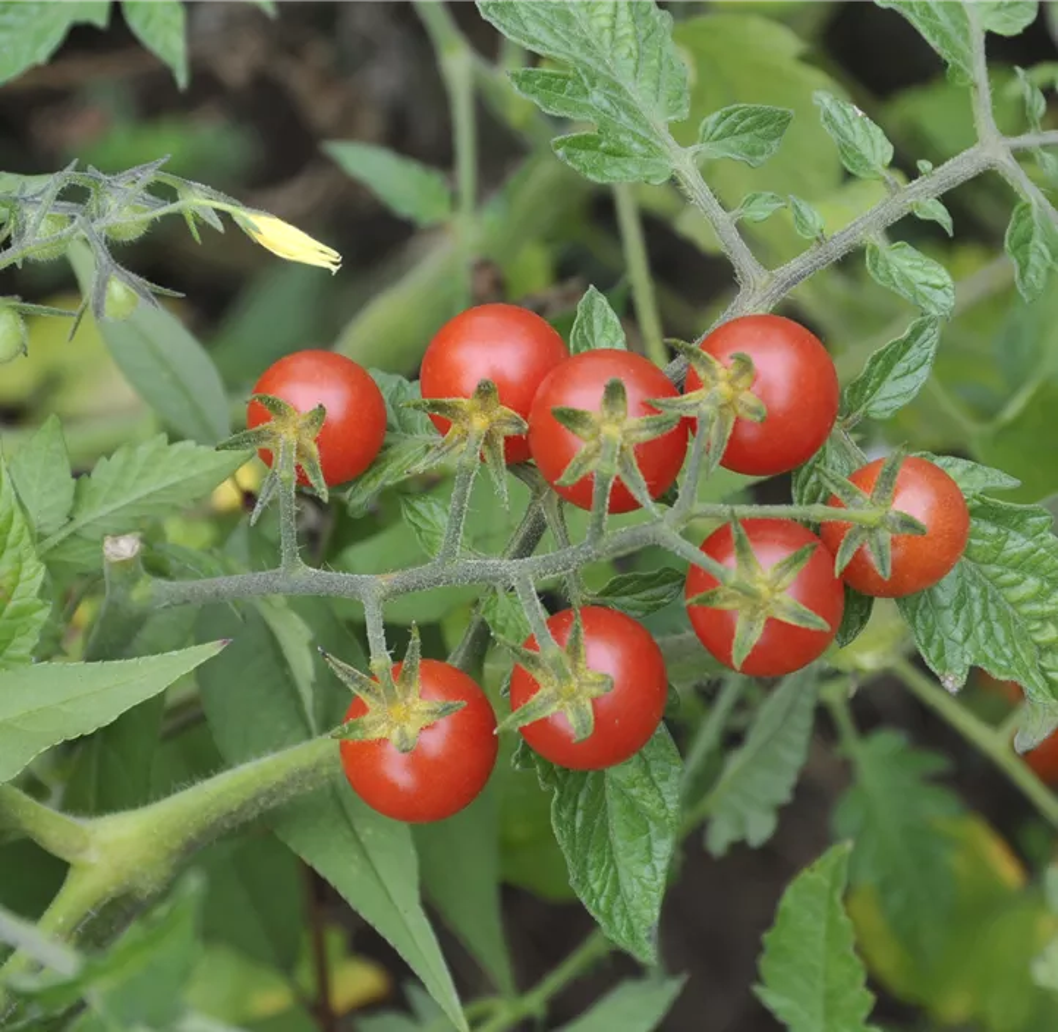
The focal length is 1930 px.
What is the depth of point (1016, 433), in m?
0.392
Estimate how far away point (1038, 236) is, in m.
0.289
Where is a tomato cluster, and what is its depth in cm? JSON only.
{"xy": [652, 428], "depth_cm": 25.4}
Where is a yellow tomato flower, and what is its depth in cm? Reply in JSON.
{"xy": [287, 241], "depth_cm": 27.8}
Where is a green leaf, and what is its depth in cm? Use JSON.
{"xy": [620, 839], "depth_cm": 28.4}
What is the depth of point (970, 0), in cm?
29.8
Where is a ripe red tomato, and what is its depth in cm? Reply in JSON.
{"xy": [588, 396], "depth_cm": 26.0}
